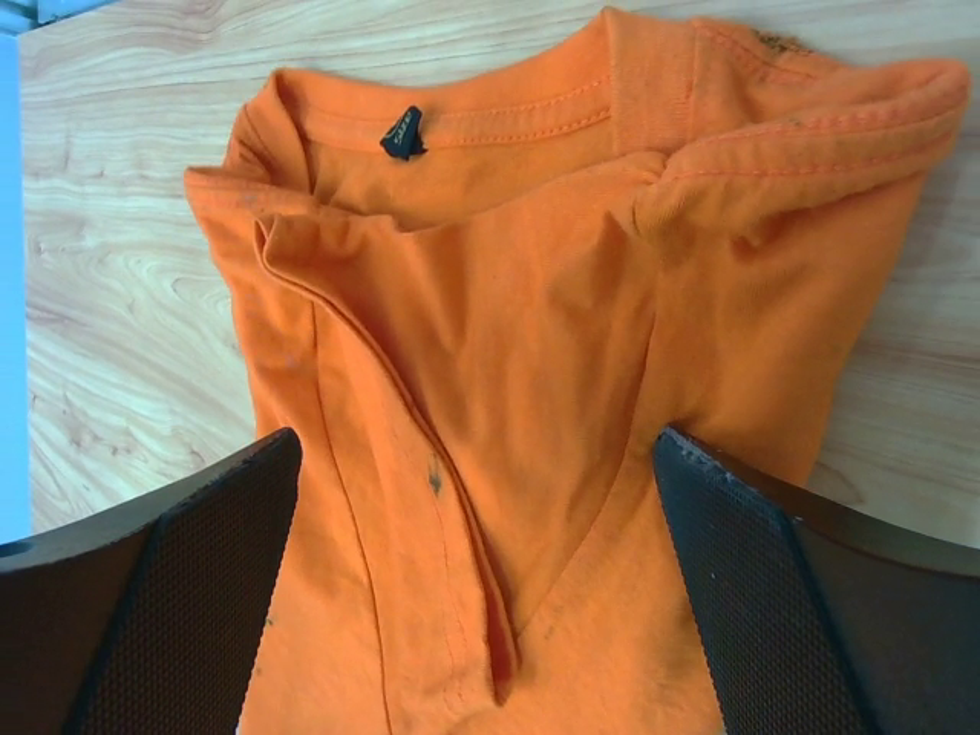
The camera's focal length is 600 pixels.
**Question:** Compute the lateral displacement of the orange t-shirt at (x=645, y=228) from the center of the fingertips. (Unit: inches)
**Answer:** Right 1.5 in

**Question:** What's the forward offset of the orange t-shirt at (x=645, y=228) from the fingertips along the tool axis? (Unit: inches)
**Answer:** 1.2 in

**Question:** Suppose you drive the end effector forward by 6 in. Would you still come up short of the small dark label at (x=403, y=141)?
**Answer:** No

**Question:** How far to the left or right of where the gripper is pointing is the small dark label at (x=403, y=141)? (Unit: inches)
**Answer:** Left 1.0 in

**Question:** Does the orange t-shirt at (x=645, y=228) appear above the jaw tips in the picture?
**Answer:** Yes

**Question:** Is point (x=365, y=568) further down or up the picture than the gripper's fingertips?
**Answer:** Down

